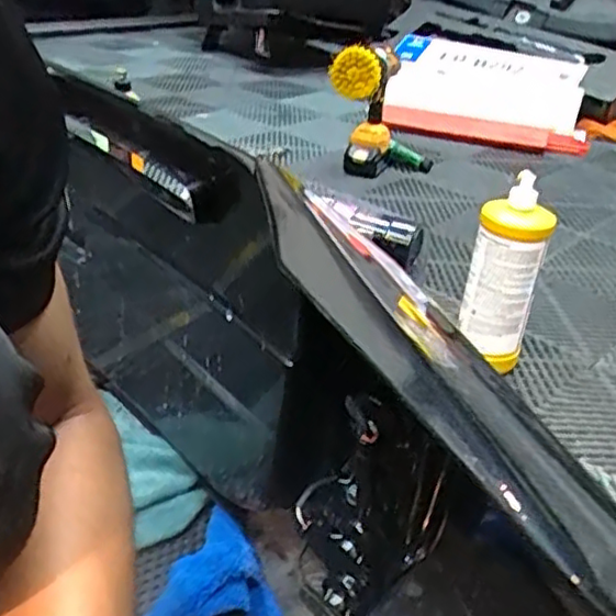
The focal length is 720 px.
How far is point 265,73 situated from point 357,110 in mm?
796

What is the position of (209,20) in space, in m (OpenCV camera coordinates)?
(-0.370, -1.076, 2.707)

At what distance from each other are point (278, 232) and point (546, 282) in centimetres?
89.1

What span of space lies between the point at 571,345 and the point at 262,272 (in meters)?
0.726

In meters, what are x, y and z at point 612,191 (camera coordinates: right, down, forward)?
(0.650, -0.249, 1.562)

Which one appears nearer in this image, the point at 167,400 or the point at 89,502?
the point at 89,502

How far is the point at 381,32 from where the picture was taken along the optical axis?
2.716m

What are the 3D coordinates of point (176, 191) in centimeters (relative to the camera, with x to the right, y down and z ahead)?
(-9.3, -8.2, 50.7)

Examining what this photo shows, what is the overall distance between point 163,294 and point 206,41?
239.7 centimetres

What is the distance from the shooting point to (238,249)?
0.499 m

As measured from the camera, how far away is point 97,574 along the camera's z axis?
31.2 cm

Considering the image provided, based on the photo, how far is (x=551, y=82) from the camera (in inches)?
90.31

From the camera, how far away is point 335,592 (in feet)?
1.399

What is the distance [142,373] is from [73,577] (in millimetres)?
367

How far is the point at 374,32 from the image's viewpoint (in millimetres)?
2716

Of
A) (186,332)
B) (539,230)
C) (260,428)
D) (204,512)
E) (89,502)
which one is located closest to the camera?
(89,502)

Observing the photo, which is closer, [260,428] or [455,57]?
[260,428]

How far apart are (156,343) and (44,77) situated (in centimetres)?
37.2

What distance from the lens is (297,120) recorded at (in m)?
2.276

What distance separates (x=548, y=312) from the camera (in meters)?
1.152

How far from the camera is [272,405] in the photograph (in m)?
0.518

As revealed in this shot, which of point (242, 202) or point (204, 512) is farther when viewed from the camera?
point (204, 512)

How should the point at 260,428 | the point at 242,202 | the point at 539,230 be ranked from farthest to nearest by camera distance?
the point at 539,230, the point at 260,428, the point at 242,202
